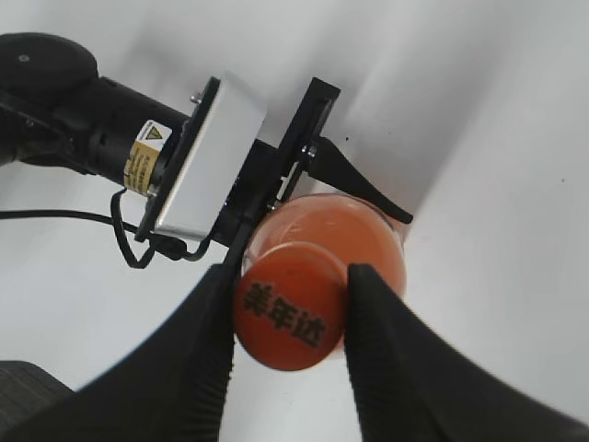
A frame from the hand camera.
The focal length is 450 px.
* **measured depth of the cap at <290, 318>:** 109 millimetres
